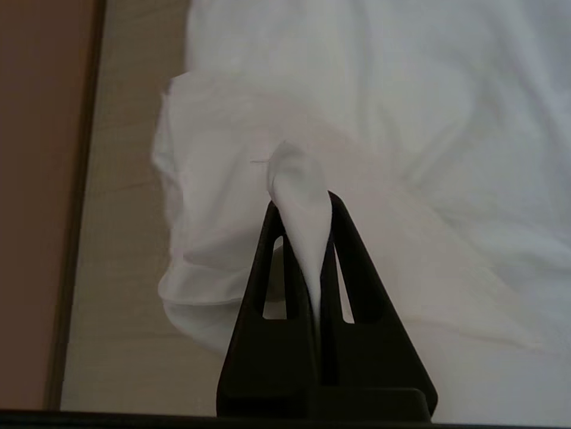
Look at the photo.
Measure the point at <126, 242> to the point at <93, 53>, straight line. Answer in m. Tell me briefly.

Measured in 3D, the distance from the point at <126, 242> to the point at <93, 53> is 0.617 m.

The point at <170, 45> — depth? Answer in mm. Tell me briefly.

The camera sees the point at <170, 45> at a depth of 1113 mm.

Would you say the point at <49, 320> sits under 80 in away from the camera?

yep

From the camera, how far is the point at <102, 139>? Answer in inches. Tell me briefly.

The distance between the lens and the point at <102, 139> is 42.7 in.

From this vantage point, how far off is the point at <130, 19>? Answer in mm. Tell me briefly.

The estimated depth of the point at <130, 19> from the camera is 1184 mm.

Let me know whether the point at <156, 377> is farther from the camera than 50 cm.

yep

